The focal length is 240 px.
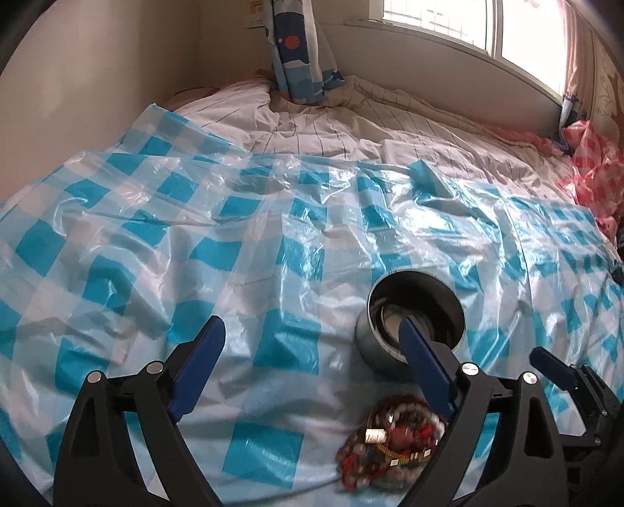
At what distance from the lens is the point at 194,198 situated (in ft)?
1.125

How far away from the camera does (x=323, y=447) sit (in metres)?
0.144

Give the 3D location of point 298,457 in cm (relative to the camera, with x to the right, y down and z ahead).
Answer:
(-0.9, 15.7, 13.6)

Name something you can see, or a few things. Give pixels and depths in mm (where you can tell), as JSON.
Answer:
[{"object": "bright window", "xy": [480, 23]}, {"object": "blue-and-white checked plastic sheet", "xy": [241, 249], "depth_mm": 293}, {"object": "striped bedsheet", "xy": [351, 124], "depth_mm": 678}]

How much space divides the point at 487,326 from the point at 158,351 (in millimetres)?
354

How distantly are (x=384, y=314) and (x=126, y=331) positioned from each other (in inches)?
10.30

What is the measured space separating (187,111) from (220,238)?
37.1 cm

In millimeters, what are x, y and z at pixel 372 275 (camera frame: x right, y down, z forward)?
(71, 25, 267)

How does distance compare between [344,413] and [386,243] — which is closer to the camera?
[344,413]

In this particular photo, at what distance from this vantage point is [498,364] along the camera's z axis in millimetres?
169

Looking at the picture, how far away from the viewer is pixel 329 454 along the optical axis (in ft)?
0.455

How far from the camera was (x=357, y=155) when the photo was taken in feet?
1.700

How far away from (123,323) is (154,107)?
0.440 meters

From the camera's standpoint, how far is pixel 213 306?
213mm

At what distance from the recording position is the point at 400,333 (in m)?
0.111

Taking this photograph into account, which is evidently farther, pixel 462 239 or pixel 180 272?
pixel 462 239

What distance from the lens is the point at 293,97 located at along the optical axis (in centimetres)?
70.9

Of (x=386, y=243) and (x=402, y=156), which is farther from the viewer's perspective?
(x=402, y=156)
